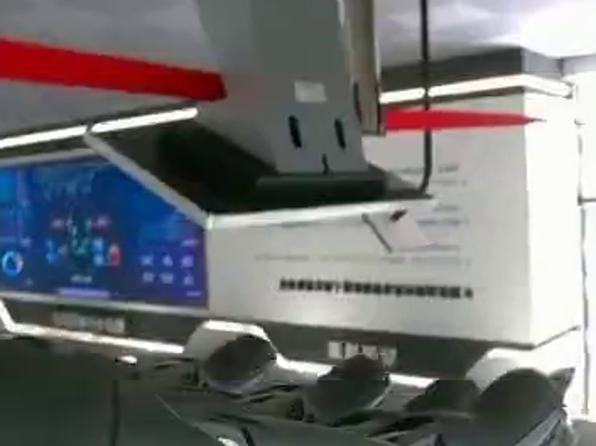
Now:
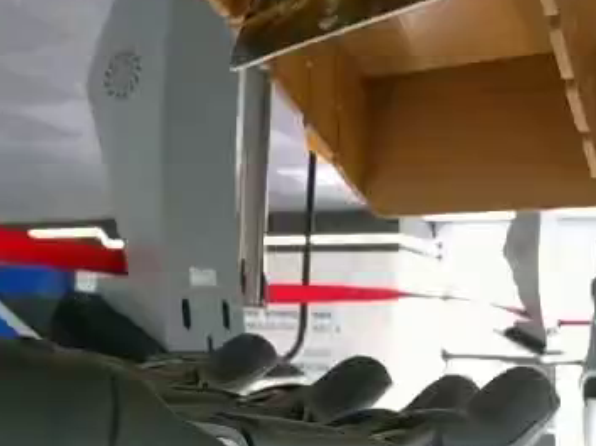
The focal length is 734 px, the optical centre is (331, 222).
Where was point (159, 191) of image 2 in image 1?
out of view
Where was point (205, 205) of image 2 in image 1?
[302, 11]
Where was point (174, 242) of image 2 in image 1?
[273, 54]
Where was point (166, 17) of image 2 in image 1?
out of view
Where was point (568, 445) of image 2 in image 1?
out of view
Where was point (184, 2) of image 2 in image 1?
out of view
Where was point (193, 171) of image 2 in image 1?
out of view
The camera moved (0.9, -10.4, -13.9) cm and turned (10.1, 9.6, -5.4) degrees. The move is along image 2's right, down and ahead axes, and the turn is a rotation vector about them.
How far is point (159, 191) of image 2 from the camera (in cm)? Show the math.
In image 1: out of view, so can't triangulate
Depth ≈ 119.3 cm
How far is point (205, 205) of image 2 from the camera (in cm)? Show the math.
In image 1: (302, 11)
Lens distortion: small
Corrected for the turn = (302, 11) rotated by (-10.1, -9.6, 5.4) degrees = (194, 136)
Disparity in y = 136 - 205 = -69 px
Pixels from centre = 136 - 222 = -86 px
Depth = (focal length × move down - pixels from centre × move ahead) / disparity = (734 × (-10.4) - (-86) × (-13.9)) / (-69) = (-7633.6 - 1195.4) / (-69) = -8829 / (-69) = 128.0 cm
